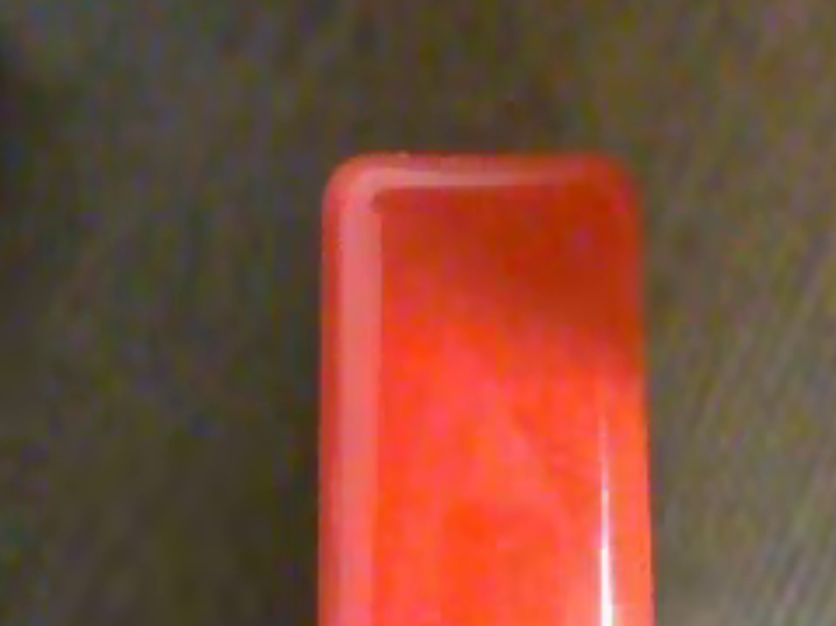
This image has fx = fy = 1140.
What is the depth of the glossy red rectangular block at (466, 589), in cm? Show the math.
True size ≈ 2.2 cm
Opposite edges: (320, 589), (652, 589)
Size in pixels = 652 - 320 = 332 px
Depth = focal length · true size / size in pixels = 1140 · 2.2 / 332 = 7.6 cm
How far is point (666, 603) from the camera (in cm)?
11.0
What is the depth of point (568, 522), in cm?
7.4
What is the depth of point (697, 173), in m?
0.11
